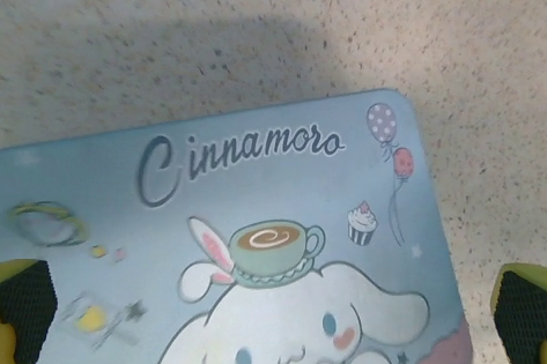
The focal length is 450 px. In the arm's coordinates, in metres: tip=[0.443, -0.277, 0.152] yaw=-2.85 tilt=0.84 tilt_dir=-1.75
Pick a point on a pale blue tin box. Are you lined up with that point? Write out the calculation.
Pale blue tin box: at (252, 253)
Going straight down, the gripper lands at: (186, 267)
Gap right in the picture ≈ 0.023 m
Gap up in the picture ≈ 0.004 m
Picture right, in the arm's axes = (cos(yaw), sin(yaw)) = (cos(-2.85), sin(-2.85)) = (-0.958, -0.287)
Picture up, in the arm's axes = (-sin(yaw), cos(yaw)) = (0.287, -0.958)
Move = gap right × picture right + gap up × picture up = 0.023 × (-0.958, -0.287) + 0.004 × (0.287, -0.958) = (-0.021, -0.010) m
New position = tip + move = (0.443, -0.277) + (-0.021, -0.010) = (0.422, -0.287) m
Length of the move = √((-0.021)² + (-0.010)²) = 0.023 m
Lined up (within 0.02 m)? 0.023 ≥ 0.02, so no
